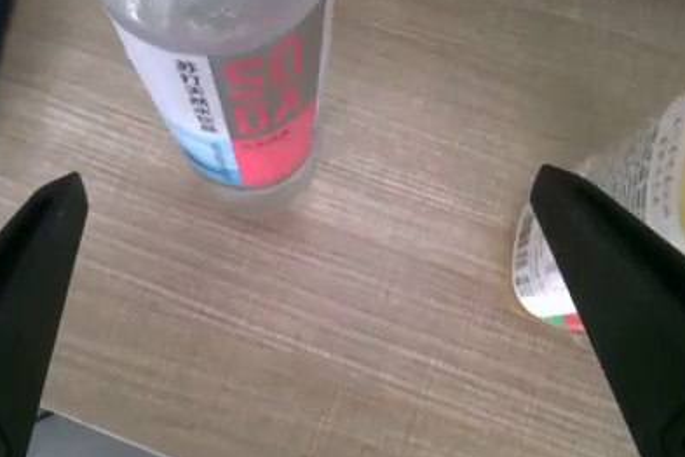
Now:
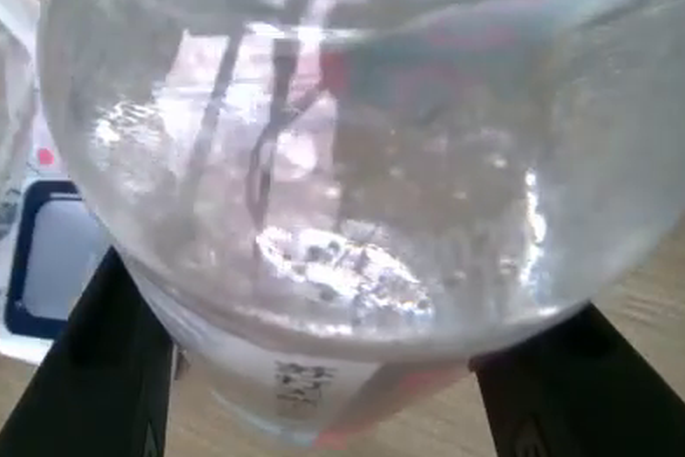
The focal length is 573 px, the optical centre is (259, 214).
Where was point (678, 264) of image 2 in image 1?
[513, 3]
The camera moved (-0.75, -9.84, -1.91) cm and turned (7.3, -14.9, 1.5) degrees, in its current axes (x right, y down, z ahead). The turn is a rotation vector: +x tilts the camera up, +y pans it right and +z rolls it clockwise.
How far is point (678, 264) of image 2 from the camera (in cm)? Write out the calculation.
Same point in image 1: (513, 3)
Lens distortion: small
Corrected for the turn = (513, 3) rotated by (-7.3, 14.9, -1.5) degrees = (697, 46)
Disparity in y = 46 - 264 = -218 px
Pixels from centre = 46 - 214 = -168 px
Depth = (focal length · move down - pixels from centre · move ahead) / disparity = (573 · (-9.84) - (-168) · (-1.91)) / (-218) = (-5638.32 - 320.88) / (-218) = -5959.2 / (-218) = 27.3 cm
